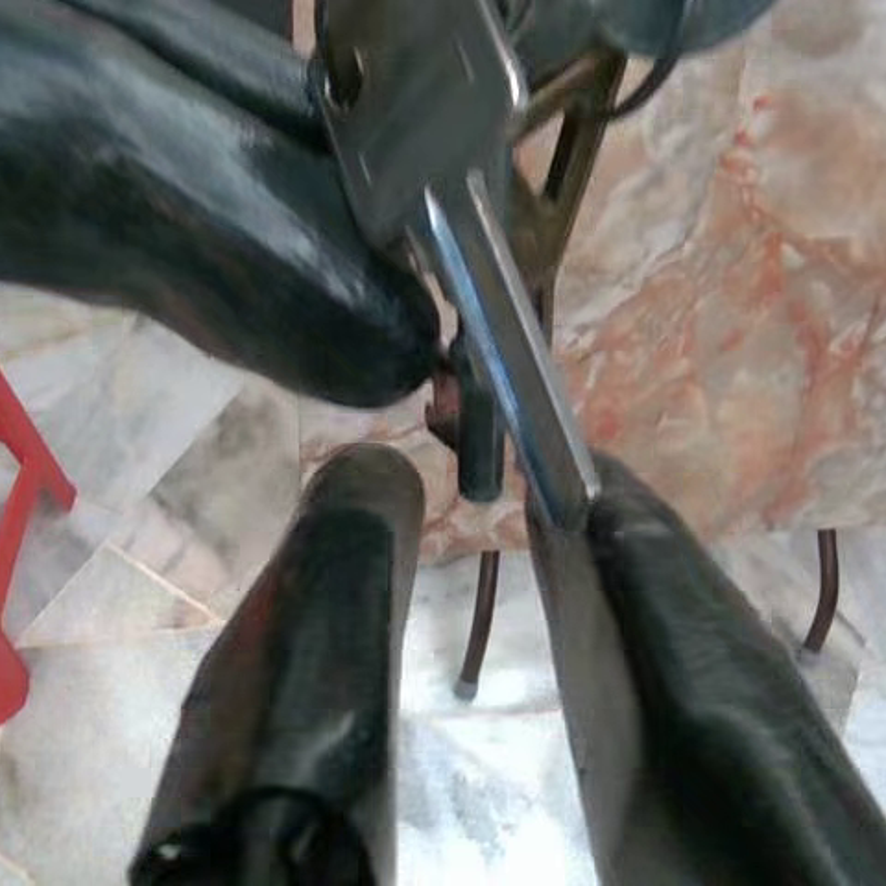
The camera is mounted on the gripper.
dist the silver key at pixel column 423, row 96 to the key blade at pixel column 469, row 253?
0.6 inches.
Depth of the key blade at pixel column 469, row 253 from the viewer?
2.9 inches.
What's the range from the camera to the silver key?
2.8 inches.
Guess the length of the key blade at pixel column 469, row 253.
1.5 inches.
